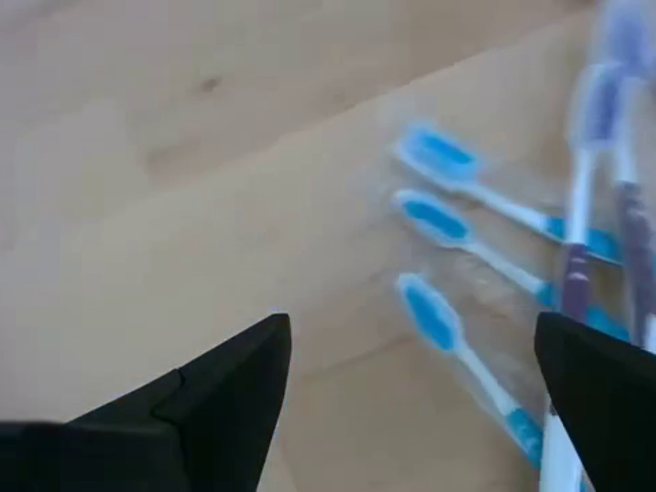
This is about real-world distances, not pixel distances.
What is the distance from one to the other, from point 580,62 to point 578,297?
0.093 meters

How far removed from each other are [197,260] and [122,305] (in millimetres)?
33

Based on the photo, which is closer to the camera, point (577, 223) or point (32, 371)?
point (577, 223)

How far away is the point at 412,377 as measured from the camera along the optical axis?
0.539 ft

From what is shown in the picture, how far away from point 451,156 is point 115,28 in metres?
0.143

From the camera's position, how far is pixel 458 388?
16.2cm

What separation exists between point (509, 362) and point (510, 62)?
4.66 inches

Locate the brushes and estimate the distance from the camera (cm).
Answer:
(571, 260), 15.4 cm

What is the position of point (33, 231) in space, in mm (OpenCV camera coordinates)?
(-112, -5, 180)

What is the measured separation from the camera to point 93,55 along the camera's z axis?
0.606 feet

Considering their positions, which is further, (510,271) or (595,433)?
(510,271)

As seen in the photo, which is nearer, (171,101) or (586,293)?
(586,293)

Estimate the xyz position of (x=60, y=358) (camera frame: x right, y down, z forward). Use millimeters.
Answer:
(-100, 42, 175)

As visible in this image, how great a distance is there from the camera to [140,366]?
0.172 meters

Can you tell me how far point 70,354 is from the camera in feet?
0.573

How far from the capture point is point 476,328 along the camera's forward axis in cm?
16.3

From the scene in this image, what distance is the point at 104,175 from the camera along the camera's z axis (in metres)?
0.180

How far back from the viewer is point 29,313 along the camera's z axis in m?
0.177
